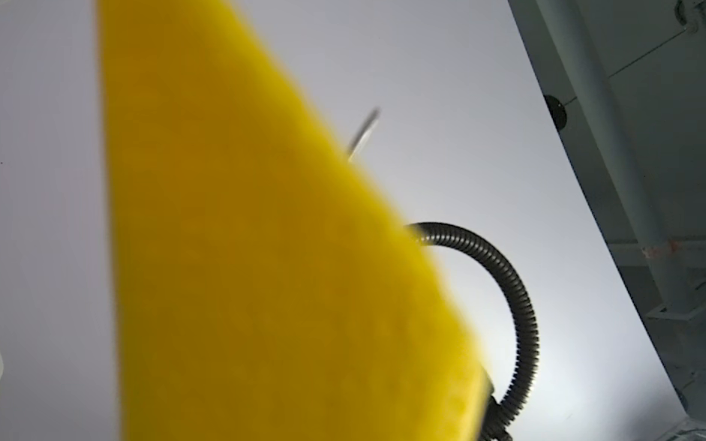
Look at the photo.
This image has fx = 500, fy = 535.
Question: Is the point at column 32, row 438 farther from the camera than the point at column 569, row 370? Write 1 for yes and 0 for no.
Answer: 0

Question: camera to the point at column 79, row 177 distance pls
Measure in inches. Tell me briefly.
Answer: 24.5 in, roughly.

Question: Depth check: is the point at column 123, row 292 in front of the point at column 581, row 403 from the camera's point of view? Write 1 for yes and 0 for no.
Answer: 1

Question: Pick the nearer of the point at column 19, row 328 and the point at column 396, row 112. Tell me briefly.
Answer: The point at column 19, row 328, it seems.

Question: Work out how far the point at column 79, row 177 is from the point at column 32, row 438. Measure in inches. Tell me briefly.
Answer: Around 13.3 in.

